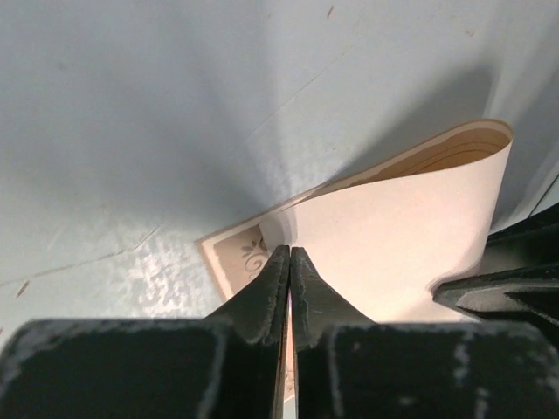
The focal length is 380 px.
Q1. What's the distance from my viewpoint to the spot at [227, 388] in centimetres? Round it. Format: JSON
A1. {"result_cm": 4}

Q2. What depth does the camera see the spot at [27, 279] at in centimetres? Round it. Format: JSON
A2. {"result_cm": 11}

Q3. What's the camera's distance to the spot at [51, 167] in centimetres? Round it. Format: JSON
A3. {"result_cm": 9}

